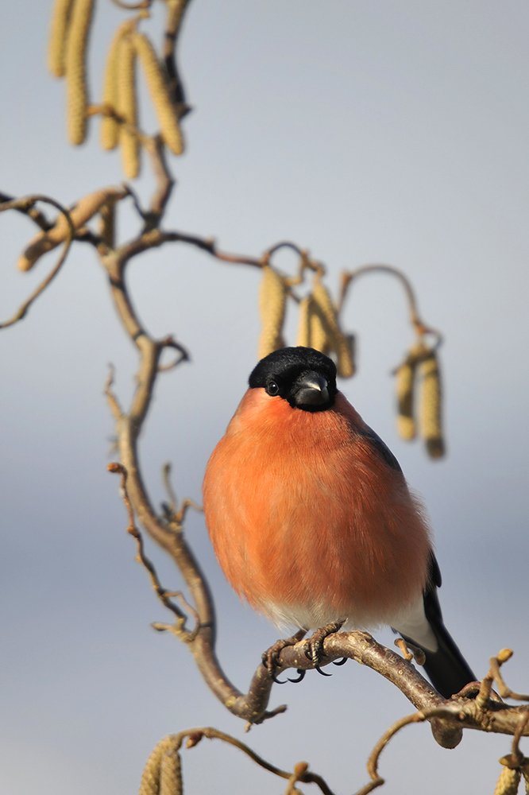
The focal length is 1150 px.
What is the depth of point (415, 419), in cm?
42.0
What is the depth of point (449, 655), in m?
0.405
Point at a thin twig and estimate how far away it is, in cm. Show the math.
Position in the image: (146, 560)
Opposite edges: (110, 464), (184, 639)
Span in pixels = √((184 - 110)² + (639 - 464)²) = 190 px
True span ≈ 5.3 cm
Depth = focal length · true span / span in pixels = 1150 · 5.3 / 190 = 32.1 cm
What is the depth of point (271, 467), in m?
0.347
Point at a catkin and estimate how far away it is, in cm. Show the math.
Position in the image: (127, 106)
Opposite edges: (125, 36), (130, 178)
Span in pixels = √((130 - 125)² + (178 - 36)²) = 142 px
True span ≈ 4.8 cm
Depth = focal length · true span / span in pixels = 1150 · 4.8 / 142 = 38.9 cm
